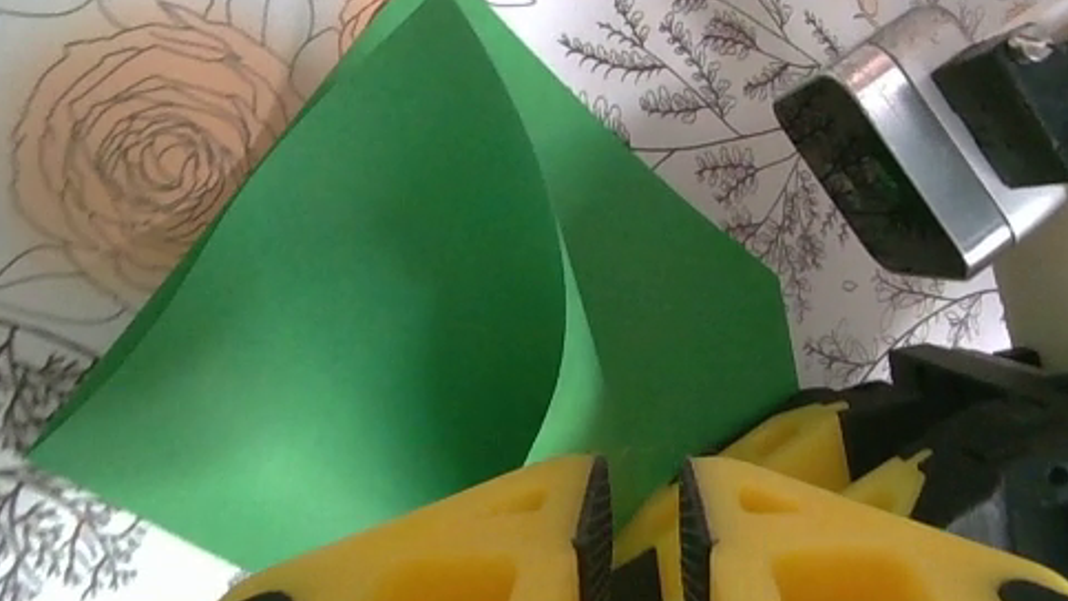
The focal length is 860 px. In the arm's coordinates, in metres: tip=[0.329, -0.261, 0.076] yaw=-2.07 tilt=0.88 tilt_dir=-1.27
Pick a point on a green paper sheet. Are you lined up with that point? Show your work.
Green paper sheet: at (372, 279)
Spot straight below the gripper: (437, 441)
Offset right in the picture ≈ -0.010 m
Offset up in the picture ≈ 0.025 m
Picture right, in the arm's axes = (cos(yaw), sin(yaw)) = (cos(-2.07), sin(-2.07)) = (-0.479, -0.878)
Picture up, in the arm's axes = (-sin(yaw), cos(yaw)) = (0.878, -0.479)
Move = offset right × picture right + offset up × picture up = -0.010 × (-0.479, -0.878) + 0.025 × (0.878, -0.479) = (0.027, -0.003) m
Target = tip + move = (0.329, -0.261) + (0.027, -0.003) = (0.356, -0.264) m
Length of the move = √(0.027² + (-0.003)²) = 0.027 m
Lined up (within 0.02 m)? 0.027 ≥ 0.02, so no
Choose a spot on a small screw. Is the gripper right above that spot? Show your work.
Small screw: at (1027, 40)
Spot straight below the gripper: (437, 441)
Offset right in the picture ≈ 0.061 m
Offset up in the picture ≈ 0.058 m
Picture right, in the arm's axes = (cos(yaw), sin(yaw)) = (cos(-2.07), sin(-2.07)) = (-0.479, -0.878)
Picture up, in the arm's axes = (-sin(yaw), cos(yaw)) = (0.878, -0.479)
Move = offset right × picture right + offset up × picture up = 0.061 × (-0.479, -0.878) + 0.058 × (0.878, -0.479) = (0.022, -0.081) m
Target = tip + move = (0.329, -0.261) + (0.022, -0.081) = (0.351, -0.342) m
Length of the move = √(0.022² + (-0.081)²) = 0.084 m
Lined up (within 0.02 m)? 0.084 ≥ 0.02, so no
